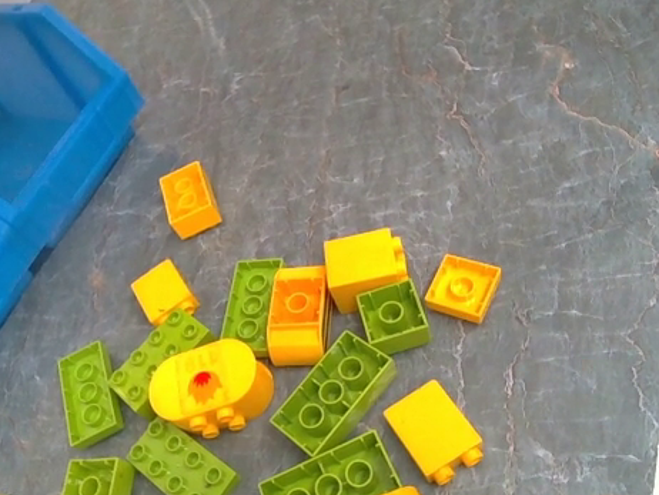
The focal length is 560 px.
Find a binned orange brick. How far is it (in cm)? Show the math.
Pixel: (190, 203)
Endpoints: (167, 210), (211, 191)
Size in the image = √((211 - 167)² + (210 - 191)²) = 48 px
Physical size ≈ 3.5 cm
Depth = focal length × physical size / size in the image = 560 × 3.5 / 48 = 40.8 cm
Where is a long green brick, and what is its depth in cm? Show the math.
Pixel: (348, 378)
Endpoints: (295, 443), (374, 348)
Size in the image = √((374 - 295)² + (443 - 348)²) = 124 px
Physical size ≈ 6.4 cm
Depth = focal length × physical size / size in the image = 560 × 6.4 / 124 = 28.9 cm
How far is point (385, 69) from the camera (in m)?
0.428
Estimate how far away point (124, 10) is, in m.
0.600
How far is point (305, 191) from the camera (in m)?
0.390
